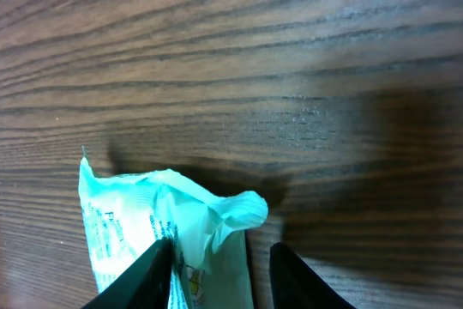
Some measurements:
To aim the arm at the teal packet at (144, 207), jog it 2.9 centimeters left and 1.1 centimeters up.
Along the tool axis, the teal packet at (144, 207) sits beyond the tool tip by 1.3 centimeters.
